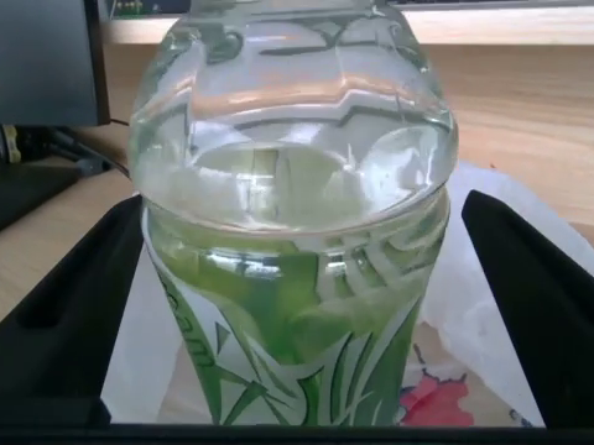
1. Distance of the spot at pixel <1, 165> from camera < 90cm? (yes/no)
Yes
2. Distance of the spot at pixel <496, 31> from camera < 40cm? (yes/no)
Yes
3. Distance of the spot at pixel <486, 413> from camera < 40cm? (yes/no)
Yes
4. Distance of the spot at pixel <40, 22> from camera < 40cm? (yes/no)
Yes
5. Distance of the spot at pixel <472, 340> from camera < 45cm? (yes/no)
Yes
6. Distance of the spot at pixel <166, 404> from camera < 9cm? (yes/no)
No
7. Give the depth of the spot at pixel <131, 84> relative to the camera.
Approximately 48.0cm
